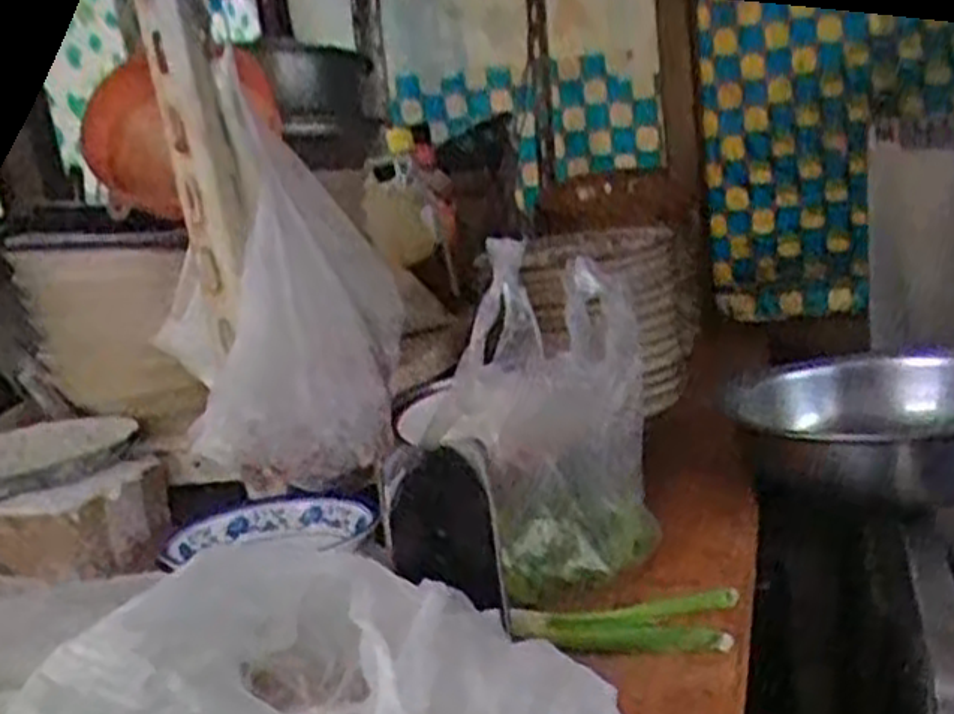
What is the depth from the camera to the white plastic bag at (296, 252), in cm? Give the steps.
Edge pixels: (234, 67), (192, 445)
Real size across the view ≈ 28.0 cm
Size in pixels = √((234 − 192)² + (445 − 67)²) = 380 px
Focal length ≈ 1050 px
Distance from the camera = focal length × real size ÷ size in pixels = 1050 × 28.0 ÷ 380 = 77.4 cm
